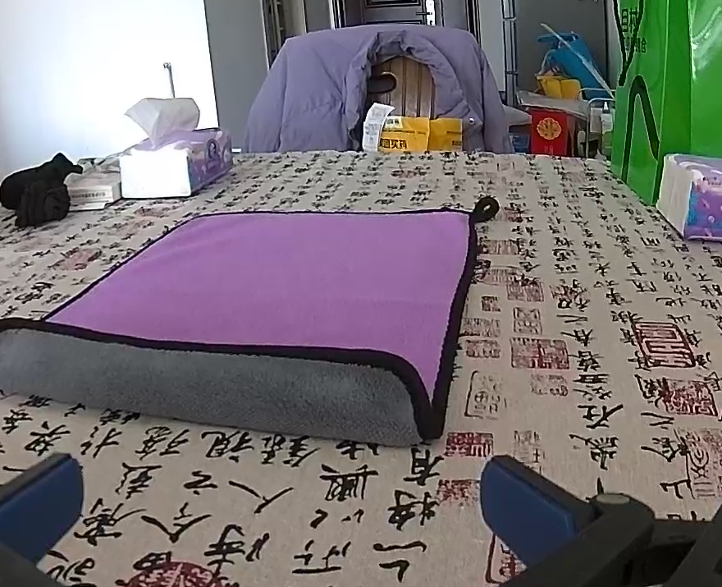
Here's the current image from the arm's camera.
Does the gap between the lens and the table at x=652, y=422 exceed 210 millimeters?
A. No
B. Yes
B
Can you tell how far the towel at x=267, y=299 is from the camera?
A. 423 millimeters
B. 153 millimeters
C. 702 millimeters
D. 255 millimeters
A
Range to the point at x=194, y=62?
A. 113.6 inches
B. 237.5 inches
A
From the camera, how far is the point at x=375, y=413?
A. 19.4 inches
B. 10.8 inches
B
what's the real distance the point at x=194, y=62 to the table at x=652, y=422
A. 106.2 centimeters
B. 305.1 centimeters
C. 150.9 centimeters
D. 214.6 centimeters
B
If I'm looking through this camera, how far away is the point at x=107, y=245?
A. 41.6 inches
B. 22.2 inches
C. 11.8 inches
B
